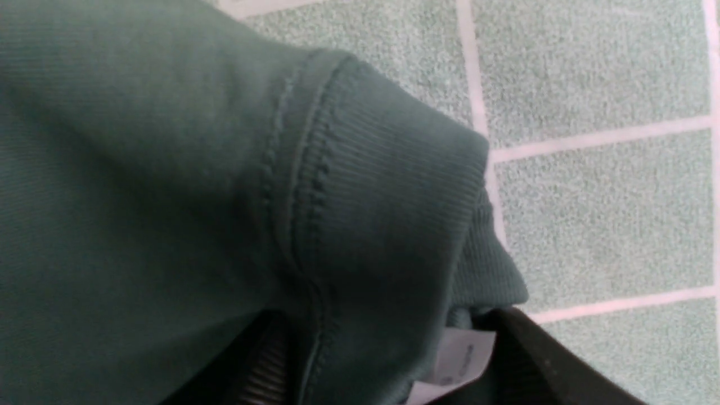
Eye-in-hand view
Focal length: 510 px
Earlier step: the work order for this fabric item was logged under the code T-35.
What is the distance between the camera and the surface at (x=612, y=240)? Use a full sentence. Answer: Looking through the camera, the surface at (x=612, y=240) is about 117 millimeters away.
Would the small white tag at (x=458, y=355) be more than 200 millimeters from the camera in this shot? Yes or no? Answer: No.
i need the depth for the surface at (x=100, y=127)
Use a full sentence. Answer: From where the picture was taken, the surface at (x=100, y=127) is about 90 millimeters away.
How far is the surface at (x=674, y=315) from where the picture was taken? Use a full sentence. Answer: The surface at (x=674, y=315) sits 122 millimeters from the camera.
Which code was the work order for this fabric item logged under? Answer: The work order was logged under the code T-35.
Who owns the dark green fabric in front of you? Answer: I can't tell from the photo who owns the fabric.
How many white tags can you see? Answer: One white tag.
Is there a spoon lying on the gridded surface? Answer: No, there is no spoon in view on the gridded surface.
